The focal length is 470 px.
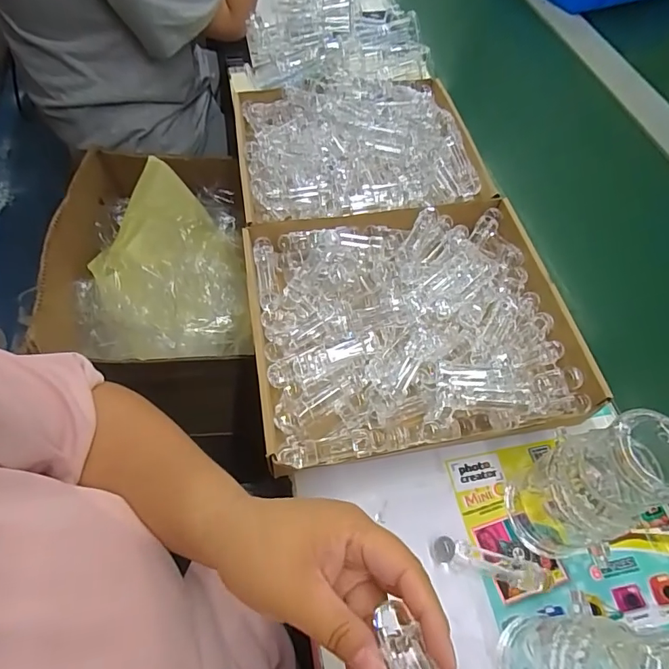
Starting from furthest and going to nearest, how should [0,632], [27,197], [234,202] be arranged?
[27,197] > [234,202] > [0,632]

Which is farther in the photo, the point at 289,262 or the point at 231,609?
the point at 289,262

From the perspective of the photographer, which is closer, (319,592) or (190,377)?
(319,592)

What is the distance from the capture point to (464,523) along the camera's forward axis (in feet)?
1.37

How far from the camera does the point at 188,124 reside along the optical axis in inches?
35.12

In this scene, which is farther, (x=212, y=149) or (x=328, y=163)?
(x=212, y=149)

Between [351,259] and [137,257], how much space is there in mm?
480

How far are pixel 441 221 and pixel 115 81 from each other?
62.9cm

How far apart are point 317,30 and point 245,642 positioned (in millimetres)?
857

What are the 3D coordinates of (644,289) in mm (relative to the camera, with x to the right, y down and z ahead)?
(581, -84, 875)

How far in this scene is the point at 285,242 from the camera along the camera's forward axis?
21.38 inches

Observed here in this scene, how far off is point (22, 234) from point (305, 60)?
1.45 m

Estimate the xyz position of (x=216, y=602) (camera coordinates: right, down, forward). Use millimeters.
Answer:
(-103, 234, 408)

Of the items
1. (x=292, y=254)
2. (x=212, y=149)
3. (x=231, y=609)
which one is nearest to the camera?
(x=231, y=609)

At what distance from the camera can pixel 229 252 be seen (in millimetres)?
854

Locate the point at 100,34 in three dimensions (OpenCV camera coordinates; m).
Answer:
(-0.367, -0.471, 0.732)

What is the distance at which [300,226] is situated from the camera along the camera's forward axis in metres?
0.54

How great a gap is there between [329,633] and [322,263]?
1.161ft

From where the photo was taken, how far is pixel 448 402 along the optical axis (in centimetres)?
42.8

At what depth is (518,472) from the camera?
44.4cm

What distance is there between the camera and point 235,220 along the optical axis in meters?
0.84

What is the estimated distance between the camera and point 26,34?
2.420 ft

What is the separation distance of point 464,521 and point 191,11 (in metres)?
0.81
